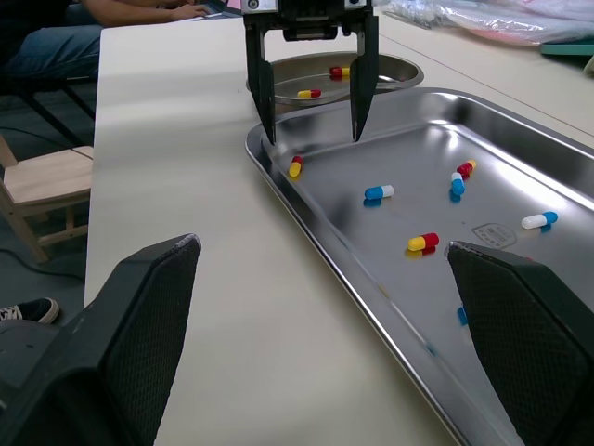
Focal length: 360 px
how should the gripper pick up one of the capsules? gently, with a light pinch
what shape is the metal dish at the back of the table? round and shallow
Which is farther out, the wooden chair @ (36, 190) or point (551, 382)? the wooden chair @ (36, 190)
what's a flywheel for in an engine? It stores rotational energy to keep the engine's speed smooth between power strokes.
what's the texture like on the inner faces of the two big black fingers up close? They're covered in a fine, ridged or mesh-like grip texture.
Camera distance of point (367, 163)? 28.2 cm
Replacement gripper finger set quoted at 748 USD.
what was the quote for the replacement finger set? It was quoted at 748 USD.
